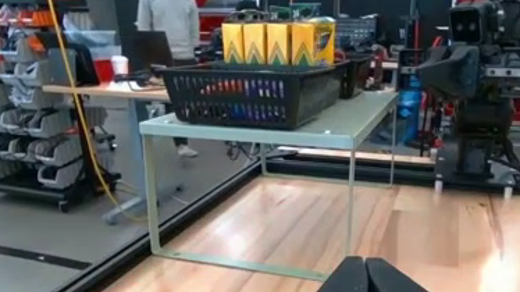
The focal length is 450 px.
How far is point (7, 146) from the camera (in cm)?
269.9
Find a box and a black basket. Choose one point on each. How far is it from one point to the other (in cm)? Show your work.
Box: at (232, 29), depth ≈ 53.2 cm
Black basket: at (270, 96), depth ≈ 41.4 cm
Offset across the image ≈ 12.2 cm
Depth offset = 53.2 − 41.4 = 11.8 cm
Total distance = √(offset across the image² + depth offset²) = √(12.2² + 11.8²) = 17.0 cm
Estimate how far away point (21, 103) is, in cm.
250.5
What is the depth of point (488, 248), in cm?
53.8
